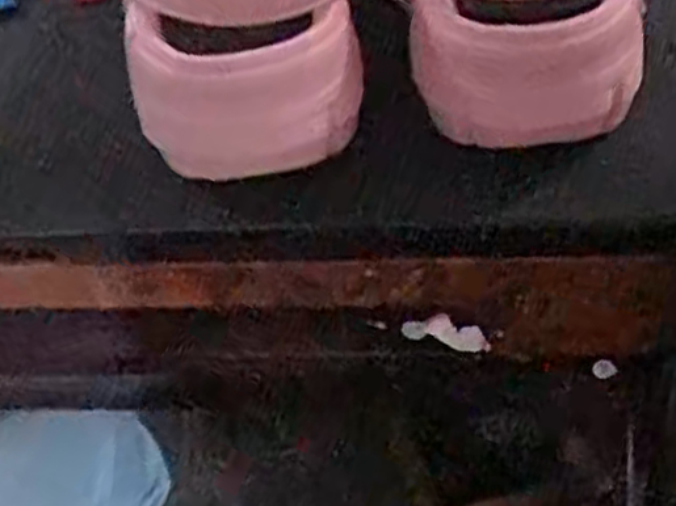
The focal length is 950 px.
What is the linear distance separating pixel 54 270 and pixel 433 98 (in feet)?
0.720

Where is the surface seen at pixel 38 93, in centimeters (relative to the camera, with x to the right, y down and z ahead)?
(-15.8, -8.5, 52.3)

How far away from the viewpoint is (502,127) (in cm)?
38.4

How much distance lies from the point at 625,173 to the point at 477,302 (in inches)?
3.85

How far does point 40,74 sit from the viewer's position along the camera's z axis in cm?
53.3

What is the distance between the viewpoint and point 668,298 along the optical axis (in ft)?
1.491

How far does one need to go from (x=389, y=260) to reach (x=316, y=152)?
0.072 m

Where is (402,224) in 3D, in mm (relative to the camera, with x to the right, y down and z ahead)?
(30, -13, 439)

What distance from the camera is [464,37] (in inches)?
14.08

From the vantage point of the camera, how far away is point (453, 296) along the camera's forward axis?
1.511 ft

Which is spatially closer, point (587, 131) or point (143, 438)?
point (587, 131)

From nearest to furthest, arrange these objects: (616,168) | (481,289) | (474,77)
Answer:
(474,77) → (616,168) → (481,289)

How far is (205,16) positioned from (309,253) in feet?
0.424

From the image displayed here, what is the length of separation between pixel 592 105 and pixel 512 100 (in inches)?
1.44

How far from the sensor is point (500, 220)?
1.409 feet

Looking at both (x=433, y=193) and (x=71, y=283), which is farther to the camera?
(x=71, y=283)

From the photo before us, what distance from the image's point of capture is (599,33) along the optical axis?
0.359 meters

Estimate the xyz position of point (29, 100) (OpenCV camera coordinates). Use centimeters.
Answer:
(-16.3, -8.2, 52.4)

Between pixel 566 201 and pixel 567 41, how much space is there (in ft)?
0.299

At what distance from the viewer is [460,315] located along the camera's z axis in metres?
0.466

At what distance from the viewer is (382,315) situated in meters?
0.475

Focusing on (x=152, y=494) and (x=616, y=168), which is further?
(x=152, y=494)

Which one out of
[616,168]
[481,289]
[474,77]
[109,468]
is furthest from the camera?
[109,468]
